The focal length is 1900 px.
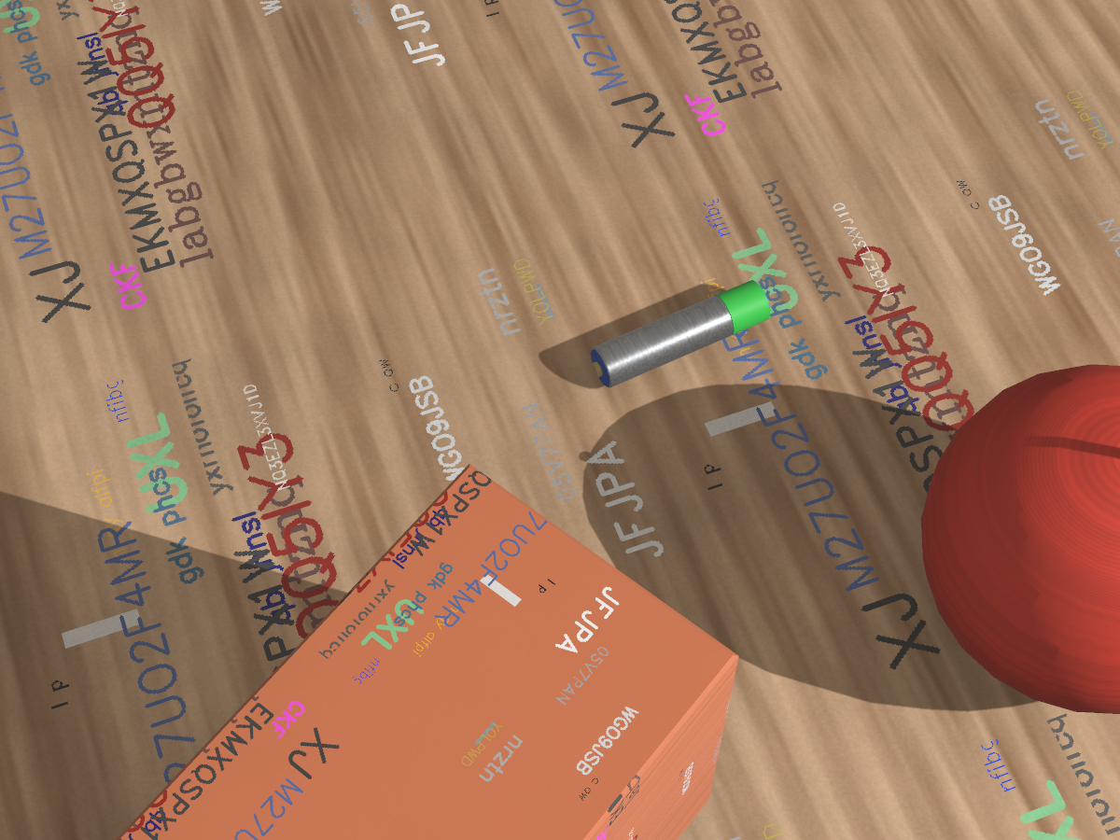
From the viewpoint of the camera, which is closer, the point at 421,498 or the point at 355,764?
the point at 355,764

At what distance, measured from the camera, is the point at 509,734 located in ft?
1.080

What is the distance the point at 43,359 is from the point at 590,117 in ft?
0.501

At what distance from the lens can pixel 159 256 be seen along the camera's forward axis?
476 mm

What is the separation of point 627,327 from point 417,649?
14.9cm

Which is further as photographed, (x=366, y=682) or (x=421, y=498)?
(x=421, y=498)

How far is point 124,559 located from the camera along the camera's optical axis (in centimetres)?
43.3

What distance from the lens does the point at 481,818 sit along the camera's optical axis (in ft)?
1.055

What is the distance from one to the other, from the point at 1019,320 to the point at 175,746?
224mm

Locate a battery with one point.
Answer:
(679, 333)

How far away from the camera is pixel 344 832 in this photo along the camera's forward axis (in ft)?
1.051

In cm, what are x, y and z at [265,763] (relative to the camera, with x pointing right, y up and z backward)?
(-5.1, -5.9, -32.7)

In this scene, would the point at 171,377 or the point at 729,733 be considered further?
the point at 171,377

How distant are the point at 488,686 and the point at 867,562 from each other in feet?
0.426

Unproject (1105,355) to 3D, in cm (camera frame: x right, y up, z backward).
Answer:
(13.2, 1.6, -46.1)

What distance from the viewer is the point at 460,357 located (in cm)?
46.1

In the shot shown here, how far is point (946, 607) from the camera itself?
393 mm

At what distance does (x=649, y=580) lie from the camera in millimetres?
431
